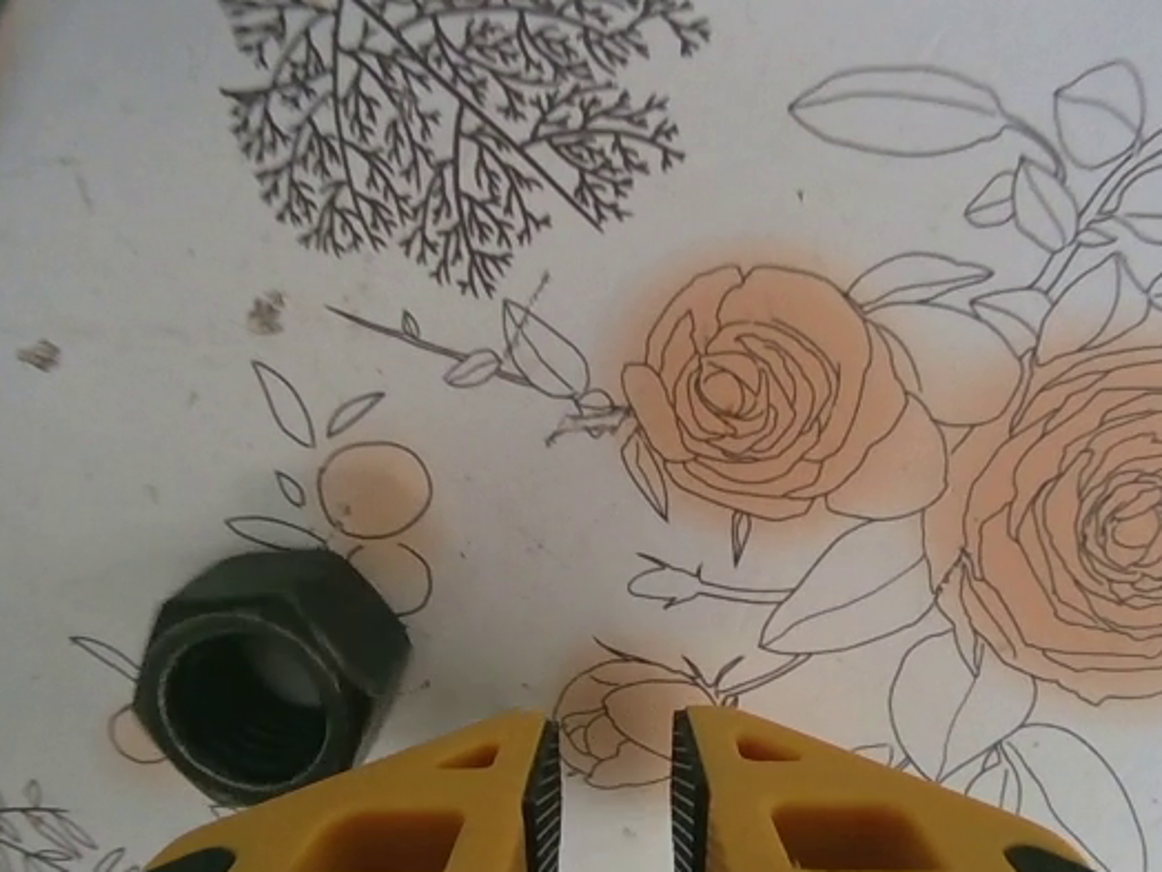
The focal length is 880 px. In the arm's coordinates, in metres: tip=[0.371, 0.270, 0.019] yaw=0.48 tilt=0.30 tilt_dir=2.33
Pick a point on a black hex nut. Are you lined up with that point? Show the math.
Black hex nut: pixel (278, 655)
Spot straight below the gripper: (621, 727)
Gap right in the image ≈ -0.037 m
Gap up in the image ≈ 0.010 m
Image right, in the arm's axes = (cos(yaw), sin(yaw)) = (cos(0.48), sin(0.48)) = (0.887, 0.462)
Image up, in the arm's axes = (-sin(yaw), cos(yaw)) = (-0.462, 0.887)
Move = gap right * image right + gap up * image up = -0.037 * (0.887, 0.462) + 0.010 * (-0.462, 0.887) = (-0.037, -0.008) m
Target = tip + move = (0.371, 0.270) + (-0.037, -0.008) = (0.334, 0.262) m
Distance to move = sqrt((-0.037)^2 + (-0.008)^2) = 0.038 m
Lined up (within 0.02 m)? 0.038 >= 0.02, so no
